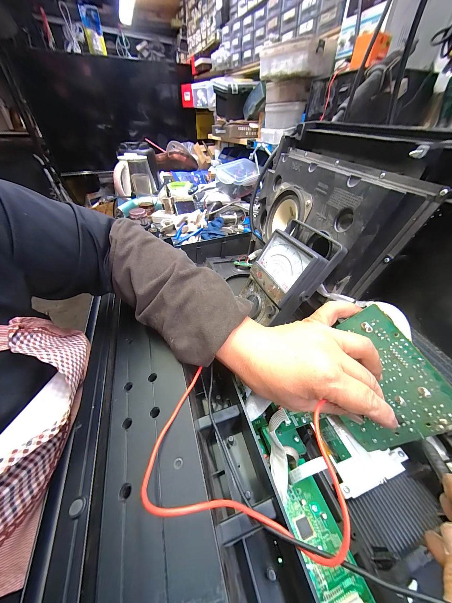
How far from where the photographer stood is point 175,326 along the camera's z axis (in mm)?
237

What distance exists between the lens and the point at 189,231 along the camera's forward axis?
0.729 metres

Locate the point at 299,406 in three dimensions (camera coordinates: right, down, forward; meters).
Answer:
(0.070, 0.099, 0.198)

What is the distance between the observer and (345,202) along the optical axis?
11.20 inches

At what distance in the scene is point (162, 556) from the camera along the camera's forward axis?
14.4 cm

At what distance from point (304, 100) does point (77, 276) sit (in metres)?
0.811

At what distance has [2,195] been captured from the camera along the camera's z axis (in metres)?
0.186

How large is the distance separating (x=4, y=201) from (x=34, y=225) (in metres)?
0.025

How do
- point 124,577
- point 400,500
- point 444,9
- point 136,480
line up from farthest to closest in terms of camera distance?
1. point 444,9
2. point 400,500
3. point 136,480
4. point 124,577

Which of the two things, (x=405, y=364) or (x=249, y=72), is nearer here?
(x=405, y=364)

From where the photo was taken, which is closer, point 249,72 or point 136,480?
point 136,480

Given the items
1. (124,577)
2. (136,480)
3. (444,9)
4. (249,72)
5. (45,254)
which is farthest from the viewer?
(249,72)

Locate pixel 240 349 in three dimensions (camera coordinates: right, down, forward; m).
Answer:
(0.015, 0.050, 0.216)

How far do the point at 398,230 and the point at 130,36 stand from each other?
7.705 feet

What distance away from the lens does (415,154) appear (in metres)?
0.226

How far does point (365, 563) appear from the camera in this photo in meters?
0.187

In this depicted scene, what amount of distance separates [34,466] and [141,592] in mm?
127

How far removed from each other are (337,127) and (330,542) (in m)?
0.570

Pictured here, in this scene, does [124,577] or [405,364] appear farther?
[405,364]

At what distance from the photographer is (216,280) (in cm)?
26.5

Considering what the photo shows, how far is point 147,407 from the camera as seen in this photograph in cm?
21.7

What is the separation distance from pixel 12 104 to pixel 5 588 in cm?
266.8

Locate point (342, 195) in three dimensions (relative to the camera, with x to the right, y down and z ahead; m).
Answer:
(0.161, -0.148, 0.289)
